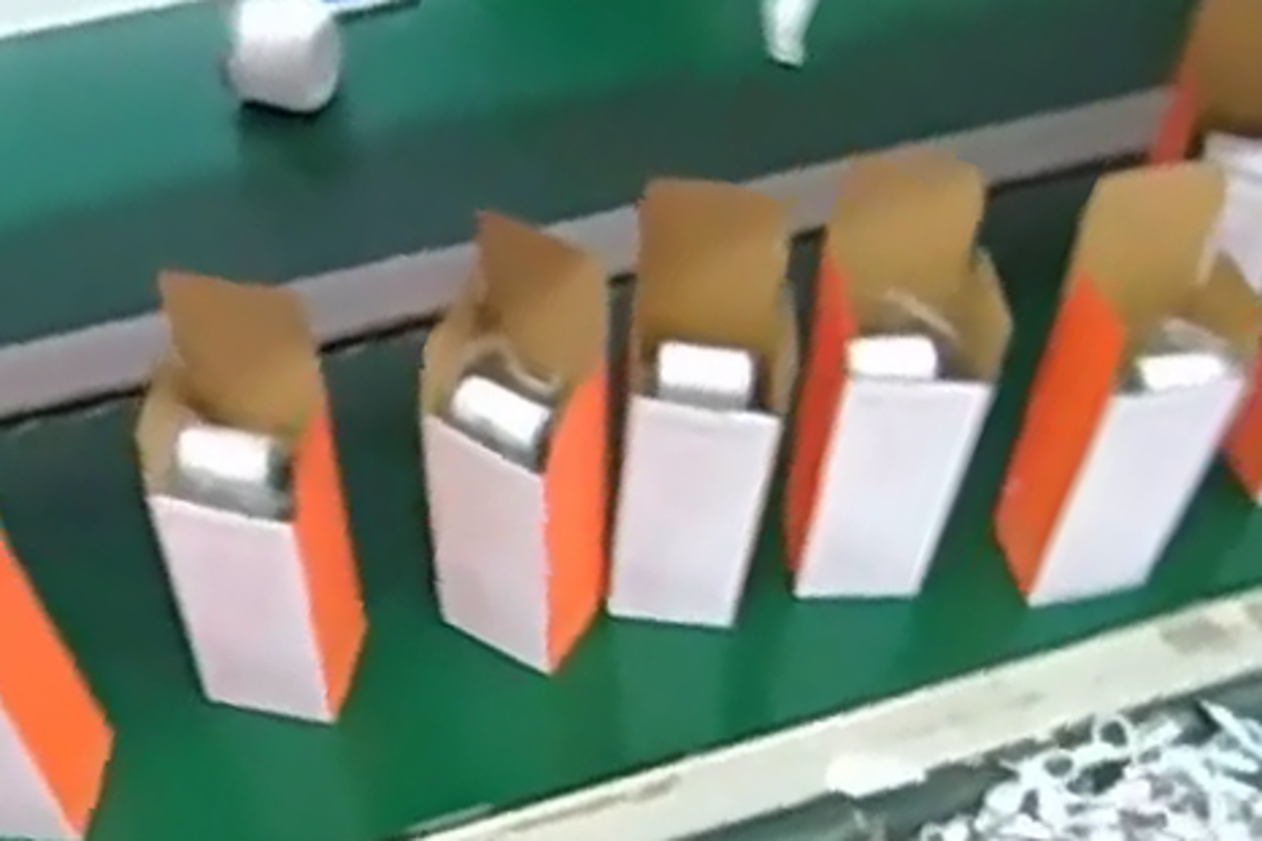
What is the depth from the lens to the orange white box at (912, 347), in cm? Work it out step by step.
Edges: (935, 152), (869, 598)
True span parallel to the image plane ≈ 21.0 cm
Span in the image = √((935 − 869)² + (598 − 152)²) = 451 px
Focal length ≈ 1800 px
Depth = focal length × true span ÷ span in the image = 1800 × 21.0 ÷ 451 = 83.8 cm
